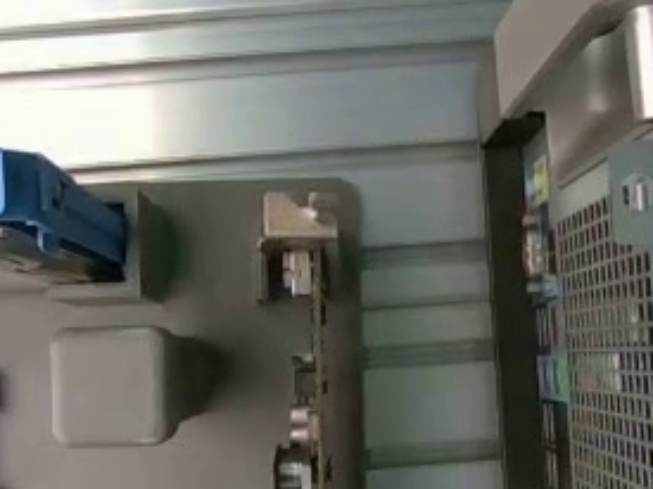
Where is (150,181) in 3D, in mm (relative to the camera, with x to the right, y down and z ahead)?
(-68, -24, 372)

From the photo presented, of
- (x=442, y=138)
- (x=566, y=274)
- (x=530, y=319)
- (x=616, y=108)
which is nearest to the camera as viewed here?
(x=616, y=108)

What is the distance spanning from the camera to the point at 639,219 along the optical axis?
22.0cm

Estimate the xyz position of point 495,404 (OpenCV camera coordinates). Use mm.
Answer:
(67, 64, 367)

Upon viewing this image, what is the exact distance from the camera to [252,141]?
378mm

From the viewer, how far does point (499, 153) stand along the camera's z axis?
0.361m

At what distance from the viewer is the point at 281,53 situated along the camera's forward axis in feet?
1.254

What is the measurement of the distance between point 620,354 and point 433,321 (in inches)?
4.77

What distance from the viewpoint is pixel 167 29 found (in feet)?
1.258

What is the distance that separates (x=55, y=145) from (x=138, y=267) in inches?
3.17

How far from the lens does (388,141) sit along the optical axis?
1.240 feet

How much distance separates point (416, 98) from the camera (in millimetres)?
379

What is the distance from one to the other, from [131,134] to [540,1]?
0.178 m

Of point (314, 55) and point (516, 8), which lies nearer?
point (516, 8)

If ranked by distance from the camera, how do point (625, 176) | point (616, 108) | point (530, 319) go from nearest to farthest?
point (625, 176)
point (616, 108)
point (530, 319)

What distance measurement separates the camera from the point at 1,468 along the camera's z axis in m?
0.357

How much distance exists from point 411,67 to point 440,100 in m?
0.017

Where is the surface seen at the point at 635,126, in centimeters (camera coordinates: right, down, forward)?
(7.7, -2.9, 23.6)

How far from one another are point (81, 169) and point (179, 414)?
6.56 inches

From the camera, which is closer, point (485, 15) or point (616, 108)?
point (616, 108)

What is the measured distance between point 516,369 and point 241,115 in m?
0.147

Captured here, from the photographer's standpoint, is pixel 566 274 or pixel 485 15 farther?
pixel 485 15

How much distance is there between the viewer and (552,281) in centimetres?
32.7
